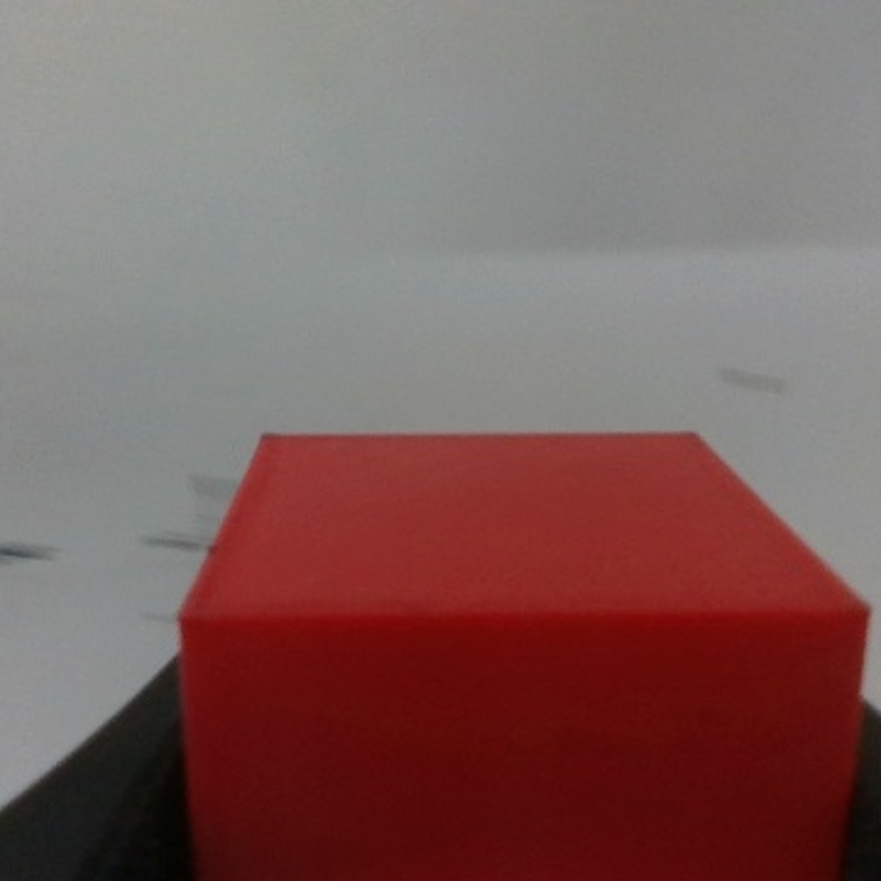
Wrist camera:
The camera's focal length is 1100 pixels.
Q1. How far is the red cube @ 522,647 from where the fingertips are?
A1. Roughly 4.1 cm.

